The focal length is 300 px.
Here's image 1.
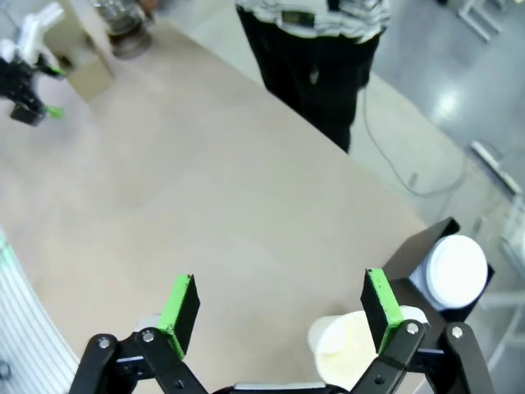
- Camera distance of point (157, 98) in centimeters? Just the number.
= 55.1
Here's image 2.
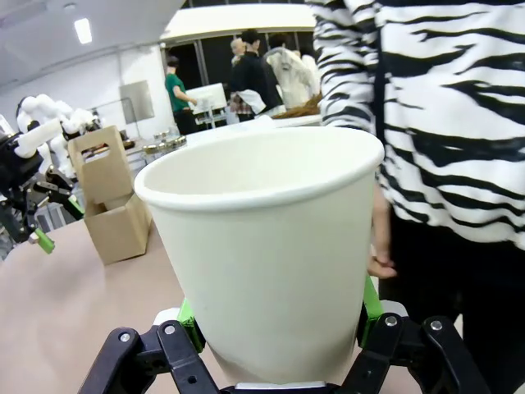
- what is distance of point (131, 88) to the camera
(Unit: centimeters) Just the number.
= 564.8
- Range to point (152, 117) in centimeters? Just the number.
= 602.1
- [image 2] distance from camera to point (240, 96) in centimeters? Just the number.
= 301.5
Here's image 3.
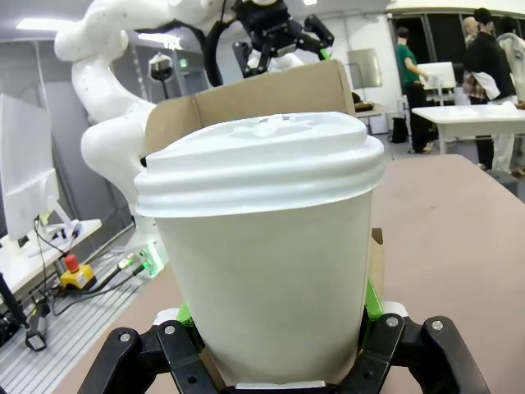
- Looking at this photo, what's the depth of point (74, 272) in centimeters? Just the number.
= 69.1
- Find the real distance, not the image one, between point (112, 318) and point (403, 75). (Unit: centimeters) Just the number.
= 433.7
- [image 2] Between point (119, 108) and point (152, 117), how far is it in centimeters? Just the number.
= 76.6
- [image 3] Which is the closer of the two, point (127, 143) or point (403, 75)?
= point (127, 143)
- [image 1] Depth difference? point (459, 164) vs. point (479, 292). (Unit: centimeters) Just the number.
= 122.2
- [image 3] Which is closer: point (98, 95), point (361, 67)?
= point (98, 95)
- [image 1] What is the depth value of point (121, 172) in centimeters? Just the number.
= 50.5
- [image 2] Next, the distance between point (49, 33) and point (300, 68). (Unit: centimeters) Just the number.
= 346.6
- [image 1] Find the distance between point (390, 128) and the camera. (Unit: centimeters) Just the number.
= 157.5
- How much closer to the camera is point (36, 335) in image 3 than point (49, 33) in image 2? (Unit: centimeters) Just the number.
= 233.8
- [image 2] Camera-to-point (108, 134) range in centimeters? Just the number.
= 49.6
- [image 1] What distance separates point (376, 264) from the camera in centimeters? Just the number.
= 46.3
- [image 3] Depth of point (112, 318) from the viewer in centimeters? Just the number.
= 57.7
